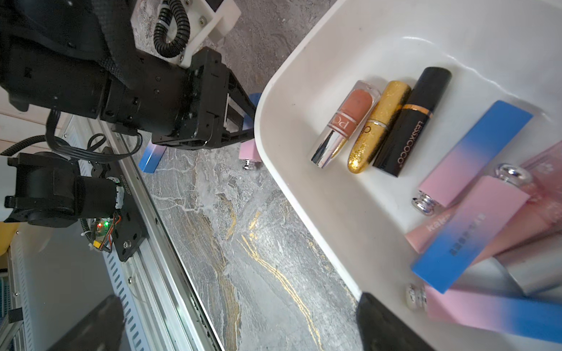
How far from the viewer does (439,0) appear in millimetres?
192

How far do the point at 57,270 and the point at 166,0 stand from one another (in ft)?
1.903

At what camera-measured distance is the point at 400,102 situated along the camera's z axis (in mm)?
208

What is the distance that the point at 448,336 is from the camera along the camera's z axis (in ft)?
0.621

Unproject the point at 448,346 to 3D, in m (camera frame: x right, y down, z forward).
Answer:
(0.110, 0.107, 0.184)

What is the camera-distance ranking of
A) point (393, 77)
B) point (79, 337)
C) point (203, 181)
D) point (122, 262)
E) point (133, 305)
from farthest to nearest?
1. point (122, 262)
2. point (133, 305)
3. point (203, 181)
4. point (393, 77)
5. point (79, 337)

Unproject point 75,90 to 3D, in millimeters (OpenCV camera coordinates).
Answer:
(-121, -47, 125)

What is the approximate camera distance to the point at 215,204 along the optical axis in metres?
0.294

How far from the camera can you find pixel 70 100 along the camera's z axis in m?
0.125

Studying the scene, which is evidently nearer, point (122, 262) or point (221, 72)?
point (221, 72)

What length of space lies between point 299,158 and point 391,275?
113mm

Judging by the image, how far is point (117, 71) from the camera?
0.124 m

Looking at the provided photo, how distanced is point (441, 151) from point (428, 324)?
0.385 ft

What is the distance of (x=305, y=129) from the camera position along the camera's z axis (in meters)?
0.253

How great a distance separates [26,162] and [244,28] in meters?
0.311

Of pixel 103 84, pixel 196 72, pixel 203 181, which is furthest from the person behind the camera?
pixel 203 181

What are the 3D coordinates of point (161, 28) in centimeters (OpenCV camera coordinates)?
(-8.9, -10.3, 16.7)

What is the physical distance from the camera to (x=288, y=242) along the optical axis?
0.248 meters

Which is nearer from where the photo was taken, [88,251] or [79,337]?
[79,337]

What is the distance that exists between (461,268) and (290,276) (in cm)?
13.3

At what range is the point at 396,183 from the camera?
215mm

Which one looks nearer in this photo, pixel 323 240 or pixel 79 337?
pixel 79 337

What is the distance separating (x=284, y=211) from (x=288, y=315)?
9.3 cm
